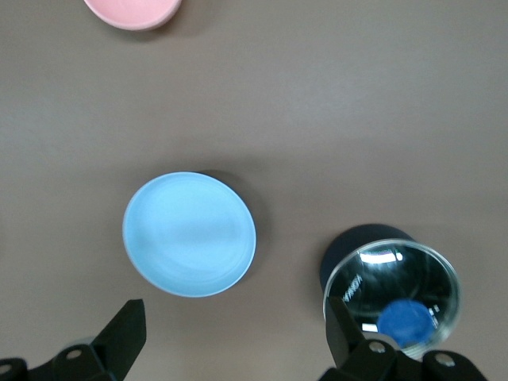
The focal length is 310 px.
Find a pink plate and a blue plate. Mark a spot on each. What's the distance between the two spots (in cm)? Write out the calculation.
Pink plate: pixel (131, 15), depth ≈ 40.1 cm
Blue plate: pixel (189, 230), depth ≈ 47.8 cm
Offset in the image plane ≈ 29.9 cm
Depth offset = 47.8 - 40.1 = 7.7 cm
Total distance = √(offset in the image plane² + depth offset²) = √(29.9² + 7.7²) = 30.9 cm
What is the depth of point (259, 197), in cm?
46.3
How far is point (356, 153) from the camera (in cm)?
43.9
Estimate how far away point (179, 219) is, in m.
0.475
